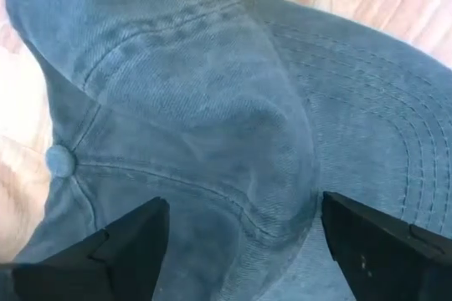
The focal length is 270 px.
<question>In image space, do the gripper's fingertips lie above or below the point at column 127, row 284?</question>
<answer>Above.</answer>
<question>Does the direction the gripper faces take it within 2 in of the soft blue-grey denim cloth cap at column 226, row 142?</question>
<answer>Yep.</answer>
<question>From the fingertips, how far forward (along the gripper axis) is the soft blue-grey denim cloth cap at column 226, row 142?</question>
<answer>0.013 m.</answer>
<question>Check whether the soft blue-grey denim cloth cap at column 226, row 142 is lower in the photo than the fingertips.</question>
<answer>Nope.</answer>
